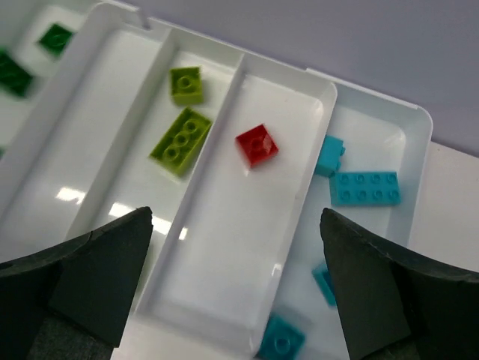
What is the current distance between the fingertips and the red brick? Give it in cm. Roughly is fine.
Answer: Roughly 15 centimetres
